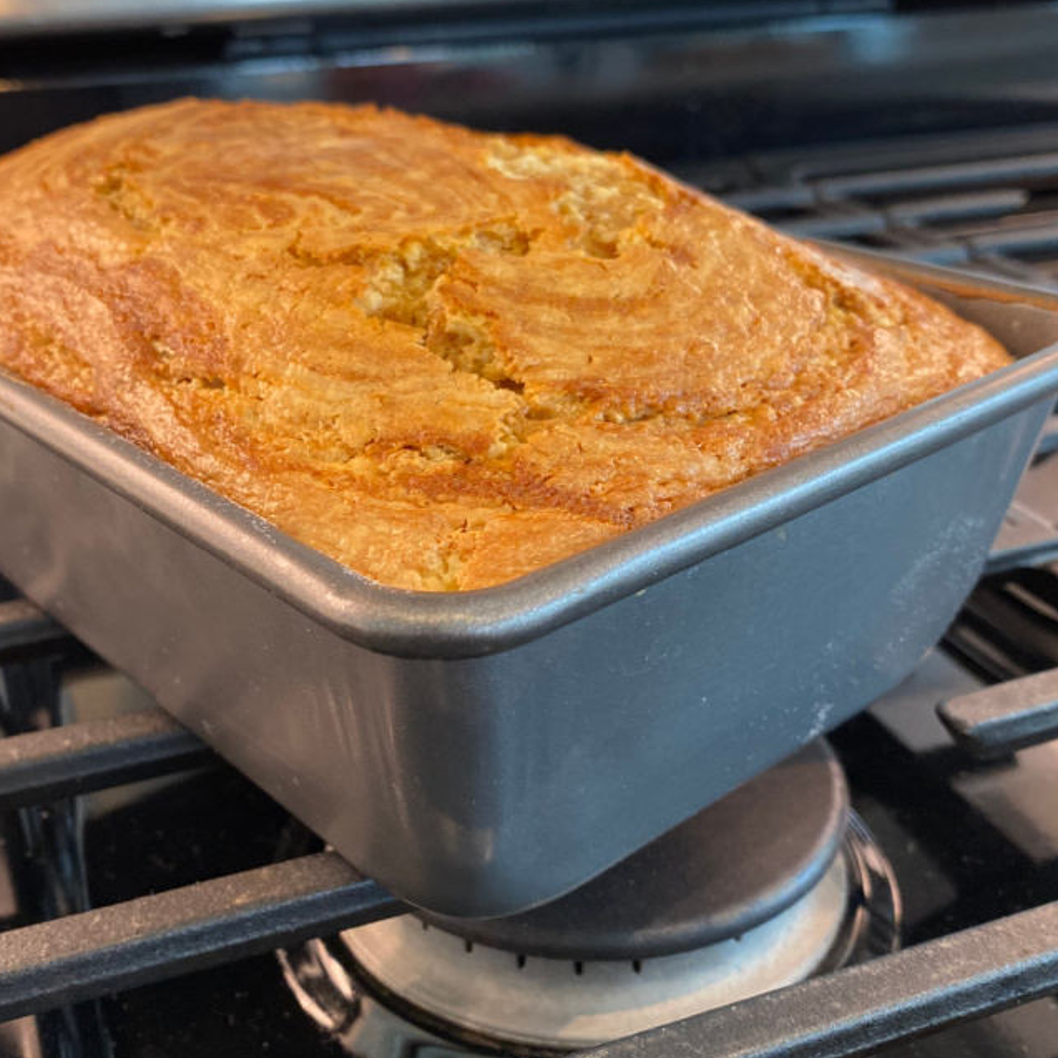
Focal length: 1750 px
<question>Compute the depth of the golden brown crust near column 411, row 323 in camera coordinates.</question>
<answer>roughly 33.7 cm</answer>
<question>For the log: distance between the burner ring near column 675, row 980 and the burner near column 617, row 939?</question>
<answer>roughly 1.5 cm</answer>
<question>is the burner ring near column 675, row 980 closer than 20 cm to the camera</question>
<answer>nope</answer>
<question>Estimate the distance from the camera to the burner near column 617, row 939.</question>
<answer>roughly 29.5 cm</answer>
